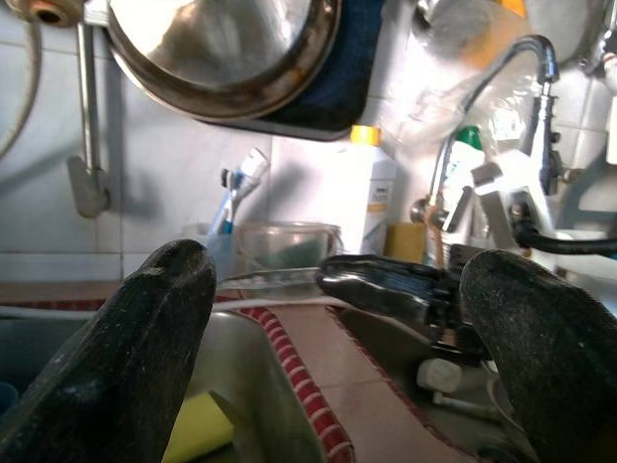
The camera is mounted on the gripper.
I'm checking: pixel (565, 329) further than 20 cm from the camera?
No.
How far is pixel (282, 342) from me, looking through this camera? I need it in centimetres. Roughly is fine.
Roughly 42 cm.
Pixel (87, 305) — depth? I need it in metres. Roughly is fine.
Roughly 0.46 m.
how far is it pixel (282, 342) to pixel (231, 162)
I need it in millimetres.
Roughly 261 mm.
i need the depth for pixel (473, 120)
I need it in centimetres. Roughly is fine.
Roughly 61 cm.
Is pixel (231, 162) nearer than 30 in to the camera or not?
Yes.
